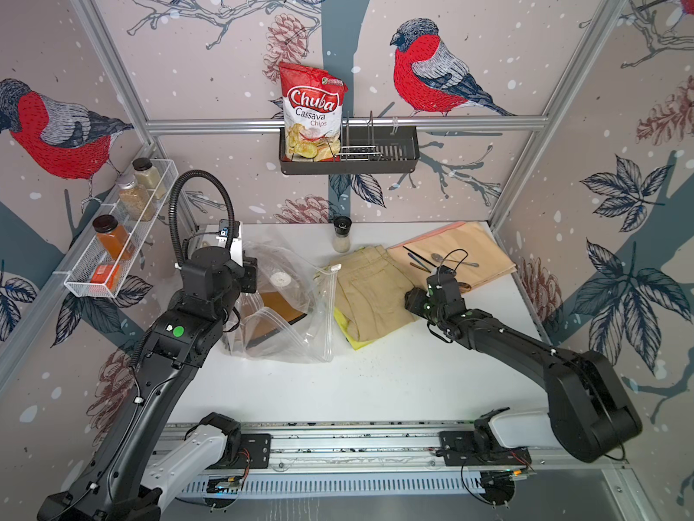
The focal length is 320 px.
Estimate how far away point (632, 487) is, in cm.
70.3
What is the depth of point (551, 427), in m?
0.471
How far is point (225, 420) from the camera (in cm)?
67.8
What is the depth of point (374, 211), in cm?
125.7
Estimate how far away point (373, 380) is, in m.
0.862
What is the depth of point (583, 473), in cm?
75.9
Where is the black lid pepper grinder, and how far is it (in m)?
(342, 223), 1.078 m
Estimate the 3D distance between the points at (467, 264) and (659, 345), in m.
0.518
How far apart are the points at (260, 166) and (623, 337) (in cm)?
111.2
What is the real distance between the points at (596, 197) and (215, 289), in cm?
93.1
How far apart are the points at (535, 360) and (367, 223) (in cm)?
84.0
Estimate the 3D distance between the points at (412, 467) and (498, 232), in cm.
93.0
